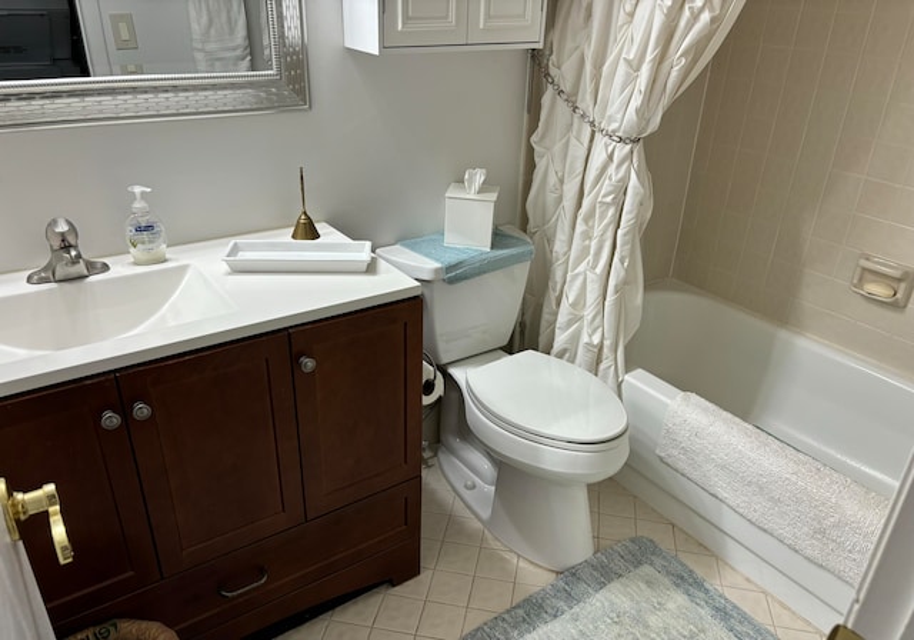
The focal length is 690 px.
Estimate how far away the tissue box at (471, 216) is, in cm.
190.3
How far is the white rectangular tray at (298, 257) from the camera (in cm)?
155.3
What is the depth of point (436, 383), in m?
1.957
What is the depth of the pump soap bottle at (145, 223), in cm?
149.7
